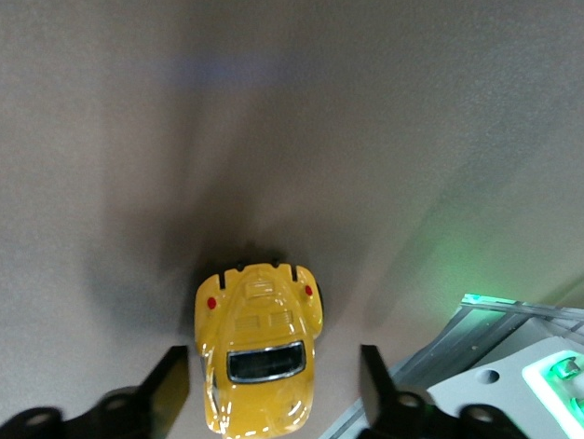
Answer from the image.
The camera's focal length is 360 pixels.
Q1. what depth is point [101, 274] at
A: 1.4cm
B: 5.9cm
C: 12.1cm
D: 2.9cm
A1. C

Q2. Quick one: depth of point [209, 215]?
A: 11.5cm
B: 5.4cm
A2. A

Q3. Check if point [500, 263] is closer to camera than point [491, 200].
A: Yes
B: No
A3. B

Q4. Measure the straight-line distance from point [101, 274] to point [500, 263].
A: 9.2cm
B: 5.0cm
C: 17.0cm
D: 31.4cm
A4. C

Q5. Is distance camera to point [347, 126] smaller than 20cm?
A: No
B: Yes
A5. B

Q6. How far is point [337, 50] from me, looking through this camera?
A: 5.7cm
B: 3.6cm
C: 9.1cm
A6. C

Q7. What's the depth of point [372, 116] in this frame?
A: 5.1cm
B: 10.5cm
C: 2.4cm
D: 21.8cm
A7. B

